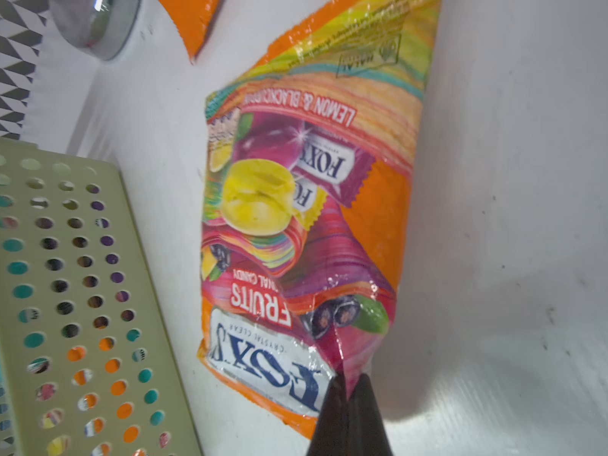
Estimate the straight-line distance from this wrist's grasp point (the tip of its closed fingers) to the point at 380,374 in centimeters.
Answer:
2.4

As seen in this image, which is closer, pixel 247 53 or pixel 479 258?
pixel 479 258

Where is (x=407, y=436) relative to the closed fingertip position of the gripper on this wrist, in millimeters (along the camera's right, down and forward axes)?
(28, 28, 9)

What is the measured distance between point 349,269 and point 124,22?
269 mm

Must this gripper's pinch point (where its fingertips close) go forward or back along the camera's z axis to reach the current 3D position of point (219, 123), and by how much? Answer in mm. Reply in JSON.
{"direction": "forward", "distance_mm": 38}

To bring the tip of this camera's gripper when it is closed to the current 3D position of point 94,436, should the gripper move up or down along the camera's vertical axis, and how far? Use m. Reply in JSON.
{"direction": "down", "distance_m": 0.061}

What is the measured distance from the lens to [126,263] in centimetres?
21.4

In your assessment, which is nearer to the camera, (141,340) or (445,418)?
(445,418)

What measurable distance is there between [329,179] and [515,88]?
0.219ft

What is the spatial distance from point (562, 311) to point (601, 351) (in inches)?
0.55

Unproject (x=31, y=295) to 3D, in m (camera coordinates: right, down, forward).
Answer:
(-0.164, 0.039, 0.173)

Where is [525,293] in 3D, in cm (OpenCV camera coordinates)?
(7.4, 2.0, 7.7)

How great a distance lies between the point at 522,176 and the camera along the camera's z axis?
0.077 metres

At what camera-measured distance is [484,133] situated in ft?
0.273

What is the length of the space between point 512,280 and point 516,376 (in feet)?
0.103

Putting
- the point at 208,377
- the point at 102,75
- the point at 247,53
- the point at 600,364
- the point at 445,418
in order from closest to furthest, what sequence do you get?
the point at 600,364, the point at 445,418, the point at 247,53, the point at 208,377, the point at 102,75

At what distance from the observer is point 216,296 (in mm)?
118

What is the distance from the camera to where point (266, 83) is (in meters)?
0.113

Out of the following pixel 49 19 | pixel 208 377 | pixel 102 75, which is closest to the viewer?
pixel 208 377

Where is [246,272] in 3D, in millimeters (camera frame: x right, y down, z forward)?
(-23, 17, 107)

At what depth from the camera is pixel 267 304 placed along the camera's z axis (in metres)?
0.098

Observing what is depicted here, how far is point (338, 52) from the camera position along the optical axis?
0.098 meters

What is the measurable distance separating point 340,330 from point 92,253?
0.204 metres

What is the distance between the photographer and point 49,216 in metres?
0.194

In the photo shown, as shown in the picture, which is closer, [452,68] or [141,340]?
[452,68]

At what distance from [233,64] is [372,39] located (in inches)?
3.79

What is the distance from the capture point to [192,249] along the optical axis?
0.190 metres
